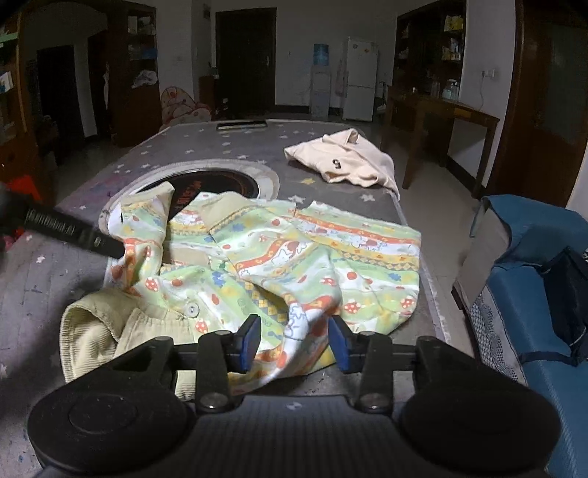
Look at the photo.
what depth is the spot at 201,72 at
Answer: approximately 3.43 m
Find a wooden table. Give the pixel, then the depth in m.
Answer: 441,114, 1.59 m
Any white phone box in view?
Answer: no
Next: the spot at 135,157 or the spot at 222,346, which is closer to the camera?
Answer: the spot at 222,346
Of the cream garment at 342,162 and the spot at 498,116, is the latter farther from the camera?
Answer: yes
